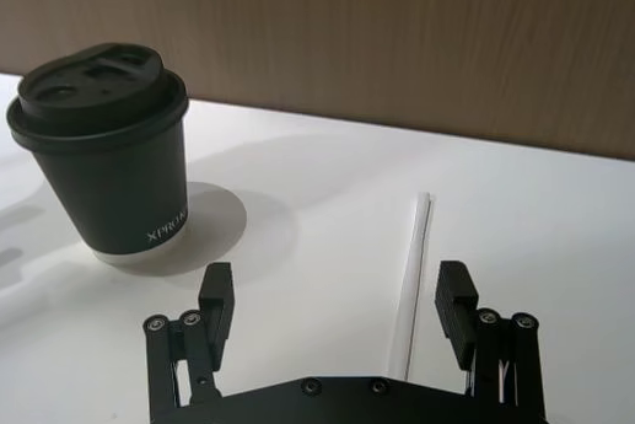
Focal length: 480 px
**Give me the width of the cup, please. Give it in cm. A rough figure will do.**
8cm.

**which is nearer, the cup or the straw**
The cup.

